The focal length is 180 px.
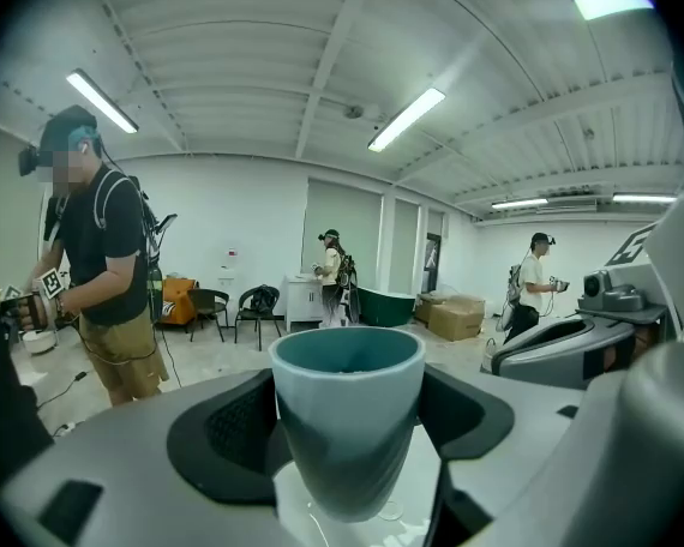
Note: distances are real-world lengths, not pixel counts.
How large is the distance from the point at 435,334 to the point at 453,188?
301.4cm

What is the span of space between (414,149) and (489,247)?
3.618 metres

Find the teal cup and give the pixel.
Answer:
(348, 412)

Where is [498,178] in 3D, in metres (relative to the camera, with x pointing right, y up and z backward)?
(2.768, 1.732, -2.427)

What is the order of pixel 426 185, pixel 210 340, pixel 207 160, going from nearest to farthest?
pixel 210 340, pixel 207 160, pixel 426 185

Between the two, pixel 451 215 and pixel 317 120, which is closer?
pixel 317 120

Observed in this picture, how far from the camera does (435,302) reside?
119.80 inches

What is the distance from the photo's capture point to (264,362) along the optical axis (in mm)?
1630

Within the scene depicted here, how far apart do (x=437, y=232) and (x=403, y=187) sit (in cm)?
146.8

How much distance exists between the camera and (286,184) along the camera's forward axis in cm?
269.9

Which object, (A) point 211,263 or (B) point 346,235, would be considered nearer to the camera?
(A) point 211,263

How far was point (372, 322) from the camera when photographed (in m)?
2.900

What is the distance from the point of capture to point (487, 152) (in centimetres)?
189.9

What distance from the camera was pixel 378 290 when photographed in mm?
3497

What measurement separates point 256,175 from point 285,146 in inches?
24.96

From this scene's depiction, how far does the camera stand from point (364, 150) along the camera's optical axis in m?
2.533

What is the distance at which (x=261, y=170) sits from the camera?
252.8 cm

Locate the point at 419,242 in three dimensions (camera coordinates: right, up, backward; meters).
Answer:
(1.698, 0.684, -3.789)
